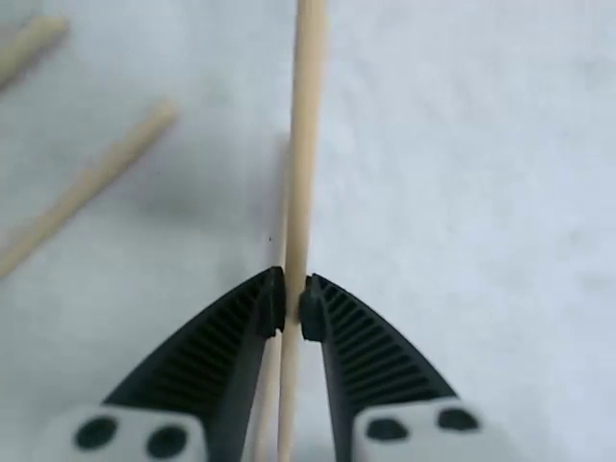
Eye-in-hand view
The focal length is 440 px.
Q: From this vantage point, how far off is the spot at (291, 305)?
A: 136 millimeters from the camera.
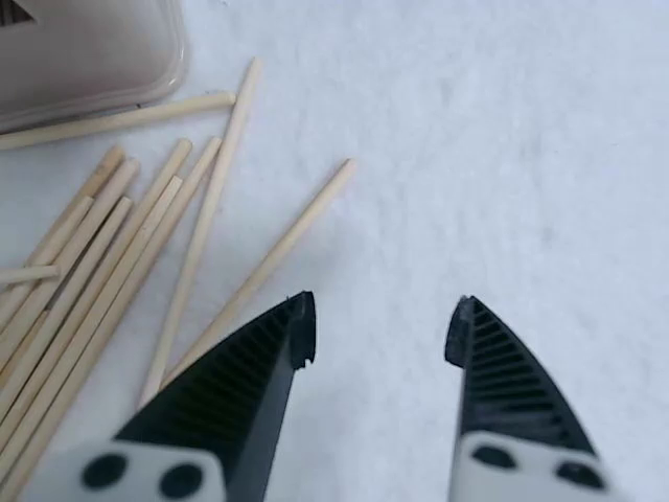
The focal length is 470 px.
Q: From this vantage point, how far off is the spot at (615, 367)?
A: 197 millimeters from the camera.
